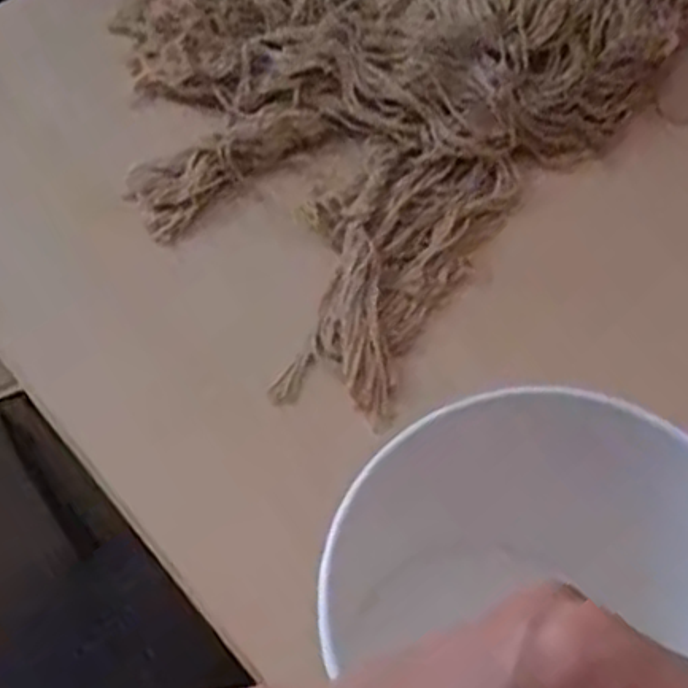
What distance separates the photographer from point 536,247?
1.881 feet

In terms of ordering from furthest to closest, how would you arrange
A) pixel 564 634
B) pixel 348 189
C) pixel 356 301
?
pixel 348 189, pixel 356 301, pixel 564 634

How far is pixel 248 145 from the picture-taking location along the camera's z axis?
57.4 centimetres

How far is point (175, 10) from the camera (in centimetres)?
62.3

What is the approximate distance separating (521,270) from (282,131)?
0.16 meters

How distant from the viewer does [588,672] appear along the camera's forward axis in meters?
0.24

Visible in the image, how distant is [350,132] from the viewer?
58.4cm

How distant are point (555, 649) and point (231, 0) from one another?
488 mm

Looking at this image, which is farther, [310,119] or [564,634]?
[310,119]

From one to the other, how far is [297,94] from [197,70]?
0.217 feet

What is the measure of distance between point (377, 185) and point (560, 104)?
0.12 metres

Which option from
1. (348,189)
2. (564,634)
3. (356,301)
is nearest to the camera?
(564,634)

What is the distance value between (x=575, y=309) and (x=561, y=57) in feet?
0.48

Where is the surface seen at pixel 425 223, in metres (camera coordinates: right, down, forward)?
(0.045, -0.067, 0.562)

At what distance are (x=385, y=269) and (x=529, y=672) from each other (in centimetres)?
32.0

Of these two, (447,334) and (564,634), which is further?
(447,334)

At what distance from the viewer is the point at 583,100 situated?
23.74 inches

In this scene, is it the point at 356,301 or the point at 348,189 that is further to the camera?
the point at 348,189

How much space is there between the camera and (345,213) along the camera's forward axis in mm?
556

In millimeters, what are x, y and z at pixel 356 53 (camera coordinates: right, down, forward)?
(7, -171, 598)

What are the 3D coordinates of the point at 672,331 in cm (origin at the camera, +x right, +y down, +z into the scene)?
(18.9, -0.7, 58.2)

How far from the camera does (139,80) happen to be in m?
0.61

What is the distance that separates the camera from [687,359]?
1.902ft
